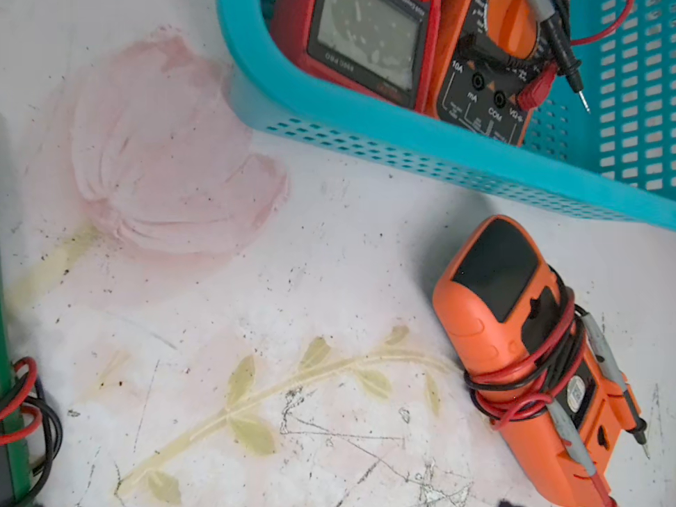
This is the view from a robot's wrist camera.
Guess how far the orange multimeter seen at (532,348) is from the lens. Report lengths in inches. 10.3 in
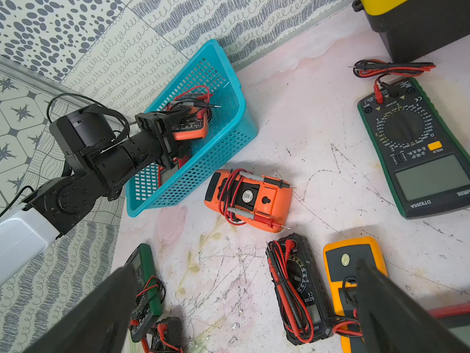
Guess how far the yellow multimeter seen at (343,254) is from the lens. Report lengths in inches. 11.7 in
